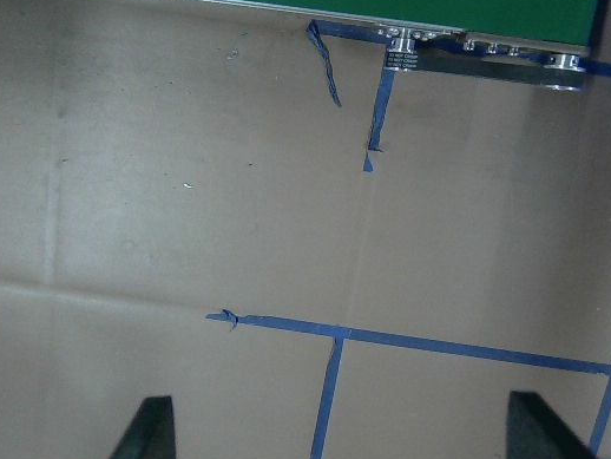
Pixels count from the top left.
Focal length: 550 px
distance camera to pixel (x=405, y=23) (cm) = 33.1
pixel (x=494, y=328) depth (cm) = 46.2
pixel (x=480, y=51) depth estimate (cm) = 35.1
distance from camera to pixel (x=460, y=452) (cm) = 49.1
measured depth of pixel (x=65, y=312) (cm) = 45.9
pixel (x=545, y=354) distance from viewpoint (cm) = 46.8
